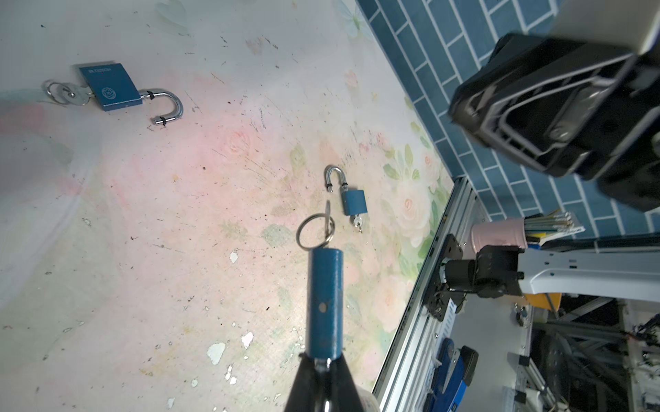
Q1. distance from pixel (371, 137) to pixel (287, 293)? Measure in meters. Return JSON.
A1. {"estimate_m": 0.326}

Q2. Pixel (406, 167) is how far from the camera? Measure in meters. Return JSON.
A2. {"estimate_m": 0.518}

Q3. Do you think pixel (287, 293) or pixel (371, 137) is closer to the camera? Return JSON.
A3. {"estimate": "pixel (287, 293)"}

Q4. How much distance separates the camera from pixel (210, 155)? Measure in meters. Return JSON.
A4. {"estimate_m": 0.285}

Q5. Along the viewing direction, how far away is pixel (250, 33)? Measure in meters. Return JSON.
A5. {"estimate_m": 0.340}

Q6. Distance from pixel (250, 33) to pixel (210, 155)? Measure in meters. Return JSON.
A6. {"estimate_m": 0.195}

Q7. At what distance from the camera does pixel (379, 23) appear? Measure in meters. Return JSON.
A7. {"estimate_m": 0.560}

Q8. Tell me the distance from the viewpoint to pixel (455, 144). Measure in meters. Return JSON.
A8. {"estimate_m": 0.641}

